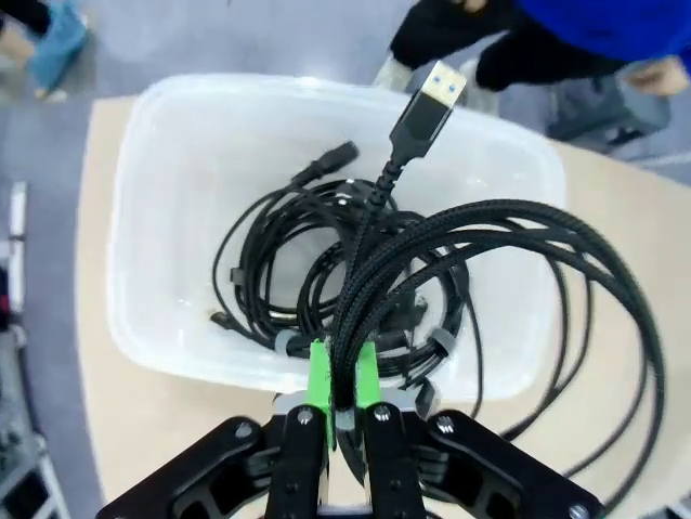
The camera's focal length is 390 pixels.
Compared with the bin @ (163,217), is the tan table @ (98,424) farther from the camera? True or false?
true
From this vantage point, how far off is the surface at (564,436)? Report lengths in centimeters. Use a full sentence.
The surface at (564,436) sits 42.5 centimeters from the camera.
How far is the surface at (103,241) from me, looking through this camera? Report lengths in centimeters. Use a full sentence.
Relative to the camera, the surface at (103,241) sits at a depth of 35.1 centimeters.
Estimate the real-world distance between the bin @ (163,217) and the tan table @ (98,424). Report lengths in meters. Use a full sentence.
Between the bin @ (163,217) and the tan table @ (98,424), the distance is 0.271 meters.
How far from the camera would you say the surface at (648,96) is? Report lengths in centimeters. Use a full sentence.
The camera sees the surface at (648,96) at a depth of 89.1 centimeters.
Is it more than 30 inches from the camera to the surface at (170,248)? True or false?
false
